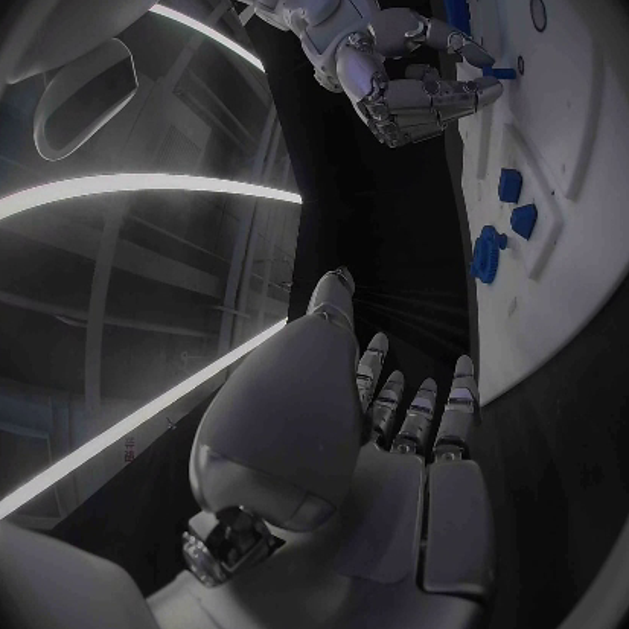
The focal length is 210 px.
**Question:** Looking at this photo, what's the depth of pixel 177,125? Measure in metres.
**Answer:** Roughly 1.574 metres

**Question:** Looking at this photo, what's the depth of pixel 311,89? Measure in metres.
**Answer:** Roughly 0.975 metres

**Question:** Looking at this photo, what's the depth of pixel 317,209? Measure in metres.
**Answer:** Roughly 1.607 metres

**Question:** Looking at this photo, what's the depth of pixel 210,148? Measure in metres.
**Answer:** Roughly 2.021 metres

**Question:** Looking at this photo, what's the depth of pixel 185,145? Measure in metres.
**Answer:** Roughly 1.726 metres

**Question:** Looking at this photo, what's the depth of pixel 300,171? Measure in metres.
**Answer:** Roughly 1.464 metres

